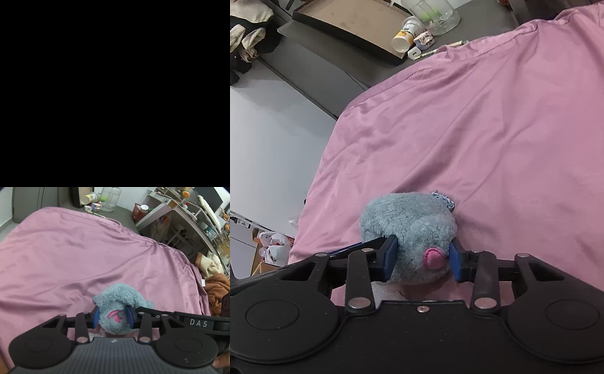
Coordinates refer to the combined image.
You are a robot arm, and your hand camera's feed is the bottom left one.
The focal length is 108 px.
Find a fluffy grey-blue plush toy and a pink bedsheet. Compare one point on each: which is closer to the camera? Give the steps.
Fluffy grey-blue plush toy: pixel (120, 302), depth ~ 14.1 cm
Pink bedsheet: pixel (71, 256), depth ~ 22.7 cm
Comparison: 14.1 < 22.7
Answer: fluffy grey-blue plush toy
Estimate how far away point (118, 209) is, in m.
0.65
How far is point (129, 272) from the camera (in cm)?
27.3
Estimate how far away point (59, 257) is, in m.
0.21
